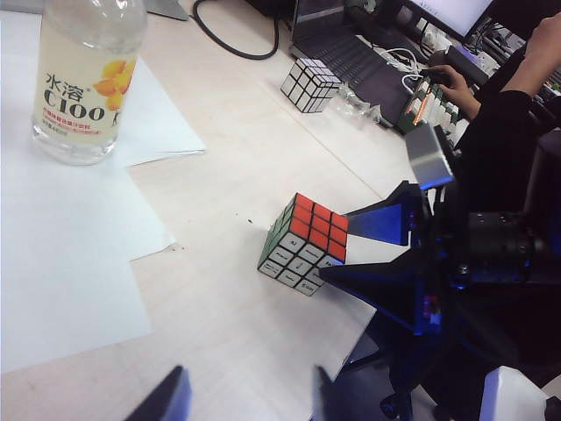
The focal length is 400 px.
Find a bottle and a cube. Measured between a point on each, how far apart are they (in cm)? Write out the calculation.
Bottle: at (90, 37), depth: about 25.8 cm
Cube: at (307, 237), depth: about 32.6 cm
Difference in the image plane: about 19.6 cm
Depth difference = 32.6 - 25.8 = 6.8 cm
Straight-line distance = sqrt(difference in the image plane^2 + depth difference^2) = sqrt(19.6^2 + 6.8^2) = 20.7 cm
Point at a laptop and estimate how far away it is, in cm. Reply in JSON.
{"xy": [324, 37], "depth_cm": 86.4}
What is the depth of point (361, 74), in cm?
82.3
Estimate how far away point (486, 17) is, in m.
1.298
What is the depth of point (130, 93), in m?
0.429
